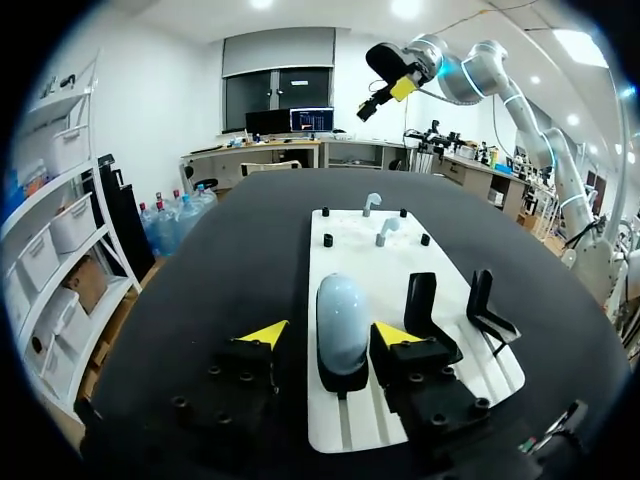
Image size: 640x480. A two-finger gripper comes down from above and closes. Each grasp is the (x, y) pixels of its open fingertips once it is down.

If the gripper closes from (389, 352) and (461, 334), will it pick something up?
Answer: No

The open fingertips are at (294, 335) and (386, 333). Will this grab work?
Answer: Yes

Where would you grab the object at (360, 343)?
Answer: [[296, 343], [385, 339]]

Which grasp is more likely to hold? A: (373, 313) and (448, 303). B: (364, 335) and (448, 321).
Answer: A

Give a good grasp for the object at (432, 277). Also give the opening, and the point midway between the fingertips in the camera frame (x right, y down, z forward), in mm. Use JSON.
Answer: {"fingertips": [[392, 321], [442, 314]], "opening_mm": 42, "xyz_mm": [64, 54, 136]}

